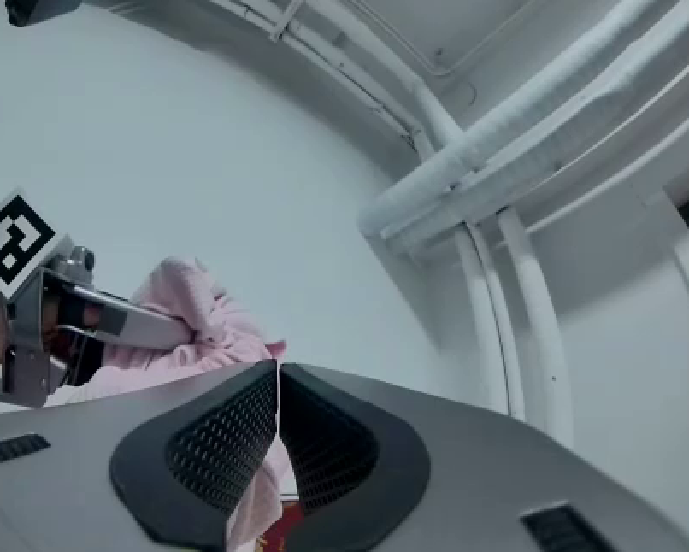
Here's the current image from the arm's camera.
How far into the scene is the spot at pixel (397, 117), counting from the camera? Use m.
I'd estimate 1.339 m.

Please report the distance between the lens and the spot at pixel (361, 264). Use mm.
Close to 1066 mm.

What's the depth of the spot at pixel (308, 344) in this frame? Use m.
About 0.767 m.

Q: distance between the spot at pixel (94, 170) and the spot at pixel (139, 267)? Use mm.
About 317 mm, straight-line.

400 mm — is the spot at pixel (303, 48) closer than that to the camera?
No.

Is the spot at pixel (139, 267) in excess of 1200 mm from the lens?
No.

